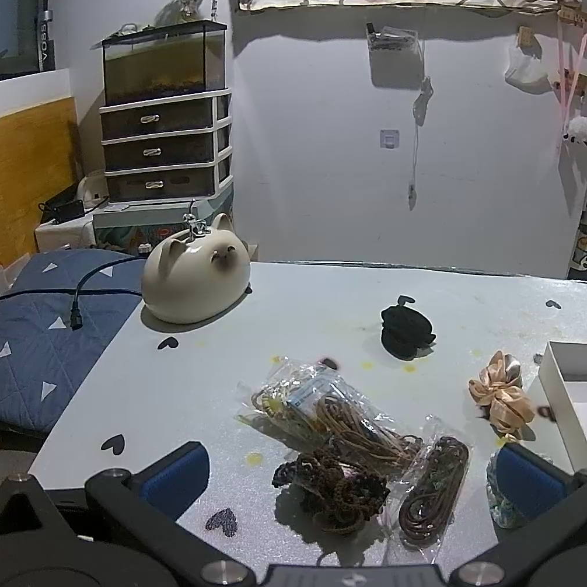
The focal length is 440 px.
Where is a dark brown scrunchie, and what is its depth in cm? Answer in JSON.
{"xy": [336, 488], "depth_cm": 32.1}
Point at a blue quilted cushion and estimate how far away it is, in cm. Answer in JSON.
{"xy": [39, 328], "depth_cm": 72.3}
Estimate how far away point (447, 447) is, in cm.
40.9
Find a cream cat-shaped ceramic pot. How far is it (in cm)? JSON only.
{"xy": [196, 281], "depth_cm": 55.8}
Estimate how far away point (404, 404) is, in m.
0.482
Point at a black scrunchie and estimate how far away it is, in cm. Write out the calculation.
Pixel: (406, 332)
Edges: (387, 307), (422, 356)
Span in pixels = √((422 - 387)² + (356 - 307)²) = 60 px
Physical span ≈ 7.8 cm
Depth = focal length × physical span / span in pixels = 440 × 7.8 / 60 = 57.2 cm
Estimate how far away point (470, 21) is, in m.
0.937
